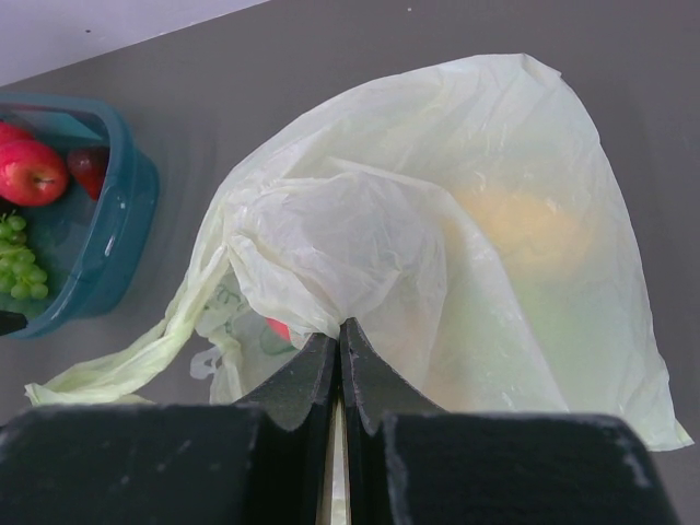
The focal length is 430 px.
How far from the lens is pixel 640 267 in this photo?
11.65 inches

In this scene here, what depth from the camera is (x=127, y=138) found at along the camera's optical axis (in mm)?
415

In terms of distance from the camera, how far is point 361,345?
11.9cm

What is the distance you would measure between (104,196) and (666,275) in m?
0.47

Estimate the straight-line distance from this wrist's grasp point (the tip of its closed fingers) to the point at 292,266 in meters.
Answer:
0.03

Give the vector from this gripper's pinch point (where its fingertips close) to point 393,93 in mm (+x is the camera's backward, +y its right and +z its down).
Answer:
(-100, 29, -121)

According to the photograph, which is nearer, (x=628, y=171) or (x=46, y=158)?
(x=628, y=171)

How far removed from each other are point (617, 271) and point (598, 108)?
0.13 meters

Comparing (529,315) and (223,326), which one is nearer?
(529,315)

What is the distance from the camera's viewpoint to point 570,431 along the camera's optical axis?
3.3cm

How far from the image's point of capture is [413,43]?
1.344 ft

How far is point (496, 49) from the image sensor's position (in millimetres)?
378

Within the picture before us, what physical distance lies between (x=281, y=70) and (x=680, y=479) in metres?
0.49

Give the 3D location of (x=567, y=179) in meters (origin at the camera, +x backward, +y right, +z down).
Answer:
(-0.312, 0.159, -0.063)

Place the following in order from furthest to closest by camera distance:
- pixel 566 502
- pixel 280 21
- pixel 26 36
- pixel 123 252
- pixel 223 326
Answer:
pixel 26 36
pixel 280 21
pixel 123 252
pixel 223 326
pixel 566 502

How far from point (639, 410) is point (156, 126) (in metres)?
0.55

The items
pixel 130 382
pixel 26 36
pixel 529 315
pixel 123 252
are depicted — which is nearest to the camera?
pixel 130 382

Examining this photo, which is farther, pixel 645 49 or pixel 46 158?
pixel 46 158

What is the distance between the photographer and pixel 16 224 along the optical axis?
545 millimetres

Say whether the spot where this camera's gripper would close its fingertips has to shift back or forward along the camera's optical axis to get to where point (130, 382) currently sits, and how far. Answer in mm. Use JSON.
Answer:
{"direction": "forward", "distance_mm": 93}

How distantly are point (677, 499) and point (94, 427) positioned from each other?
1.154ft

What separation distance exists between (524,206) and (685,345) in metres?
0.14

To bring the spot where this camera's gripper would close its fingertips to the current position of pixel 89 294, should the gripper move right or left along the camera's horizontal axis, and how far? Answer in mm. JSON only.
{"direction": "left", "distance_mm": 242}

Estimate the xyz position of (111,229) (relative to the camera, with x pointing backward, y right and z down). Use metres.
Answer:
(-0.403, -0.227, -0.035)

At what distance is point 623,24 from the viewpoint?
0.34 meters

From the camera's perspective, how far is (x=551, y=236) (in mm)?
314

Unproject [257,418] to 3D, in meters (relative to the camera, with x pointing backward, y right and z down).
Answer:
(-0.034, -0.007, 0.012)
